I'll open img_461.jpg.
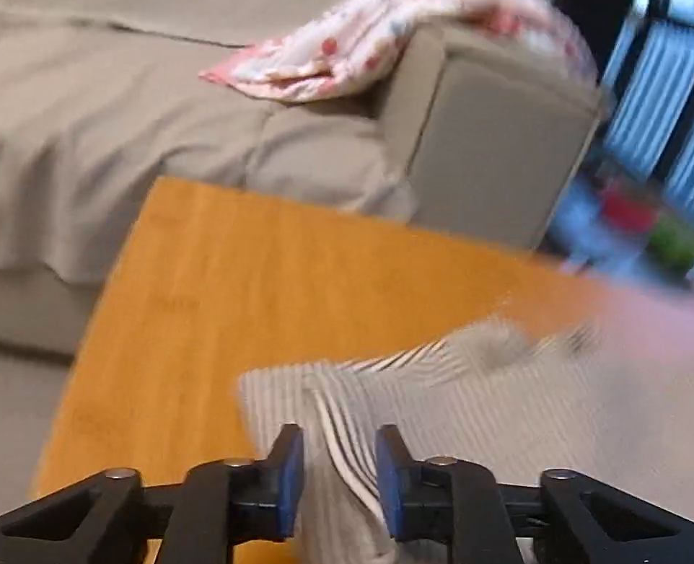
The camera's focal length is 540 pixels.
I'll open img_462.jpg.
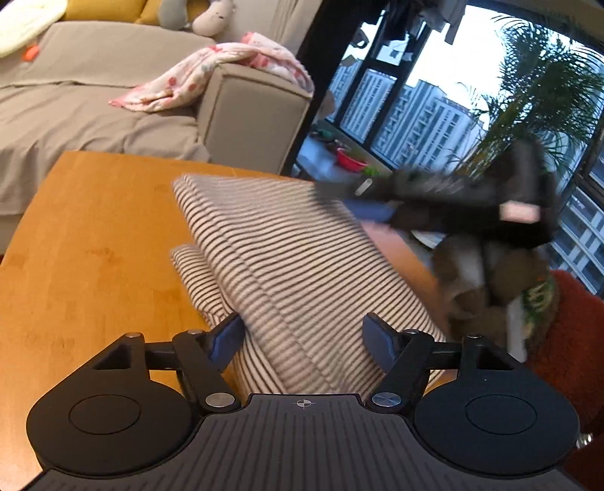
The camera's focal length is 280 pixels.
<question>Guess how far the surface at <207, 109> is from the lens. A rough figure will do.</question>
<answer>The camera's distance to the surface at <207, 109> comes out to 60 cm.</answer>
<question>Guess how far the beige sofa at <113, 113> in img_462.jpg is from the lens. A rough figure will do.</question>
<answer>In camera coordinates, the beige sofa at <113, 113> in img_462.jpg has a depth of 56 cm.</answer>
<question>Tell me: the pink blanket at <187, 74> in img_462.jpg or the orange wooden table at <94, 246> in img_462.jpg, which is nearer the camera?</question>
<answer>Comparing the pink blanket at <187, 74> in img_462.jpg and the orange wooden table at <94, 246> in img_462.jpg, the smaller distance from the camera belongs to the orange wooden table.</answer>
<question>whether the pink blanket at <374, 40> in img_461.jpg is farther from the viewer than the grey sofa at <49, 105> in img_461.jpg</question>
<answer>Yes.</answer>
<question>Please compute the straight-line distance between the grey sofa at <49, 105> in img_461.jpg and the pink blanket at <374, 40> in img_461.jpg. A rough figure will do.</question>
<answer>The direct distance between the grey sofa at <49, 105> in img_461.jpg and the pink blanket at <374, 40> in img_461.jpg works out to 45 cm.</answer>
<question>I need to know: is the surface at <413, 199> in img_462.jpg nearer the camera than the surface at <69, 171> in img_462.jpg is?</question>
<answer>Yes.</answer>
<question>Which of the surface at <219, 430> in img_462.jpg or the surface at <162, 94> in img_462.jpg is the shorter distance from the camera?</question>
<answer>Comparing the surface at <219, 430> in img_462.jpg with the surface at <162, 94> in img_462.jpg, the nearer to the camera is the surface at <219, 430> in img_462.jpg.</answer>
